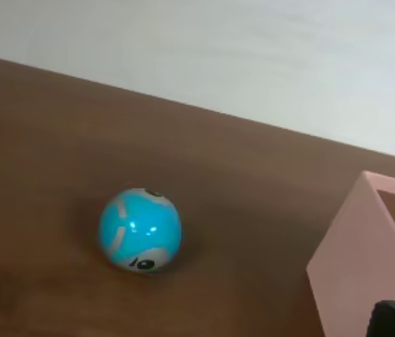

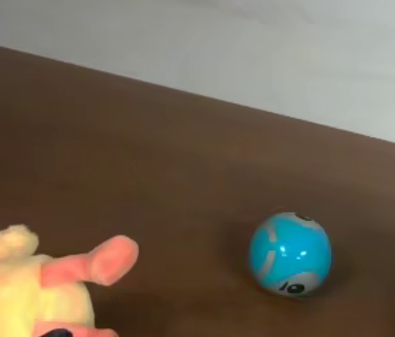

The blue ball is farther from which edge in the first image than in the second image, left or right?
right
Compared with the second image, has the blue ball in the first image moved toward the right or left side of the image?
left
